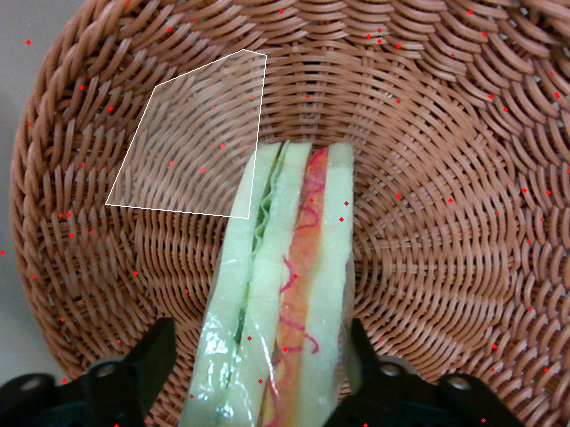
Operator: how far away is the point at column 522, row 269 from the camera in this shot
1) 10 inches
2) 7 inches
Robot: 2
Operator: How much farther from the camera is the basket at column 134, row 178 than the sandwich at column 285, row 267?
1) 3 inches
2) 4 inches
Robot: 1
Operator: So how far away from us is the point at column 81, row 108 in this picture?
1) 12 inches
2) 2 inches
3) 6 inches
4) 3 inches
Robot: 3
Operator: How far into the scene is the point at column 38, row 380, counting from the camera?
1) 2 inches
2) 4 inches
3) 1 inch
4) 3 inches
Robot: 2
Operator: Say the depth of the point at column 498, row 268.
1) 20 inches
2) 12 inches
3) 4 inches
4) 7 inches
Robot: 4
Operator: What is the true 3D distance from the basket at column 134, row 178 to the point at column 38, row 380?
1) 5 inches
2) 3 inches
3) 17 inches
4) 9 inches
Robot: 1
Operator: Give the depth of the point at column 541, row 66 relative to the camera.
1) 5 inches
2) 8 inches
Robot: 1
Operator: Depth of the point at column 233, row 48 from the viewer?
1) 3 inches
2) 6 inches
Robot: 2
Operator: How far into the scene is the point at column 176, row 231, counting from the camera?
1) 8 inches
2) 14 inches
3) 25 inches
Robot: 1
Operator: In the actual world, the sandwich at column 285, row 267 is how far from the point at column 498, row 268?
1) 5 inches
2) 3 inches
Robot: 1
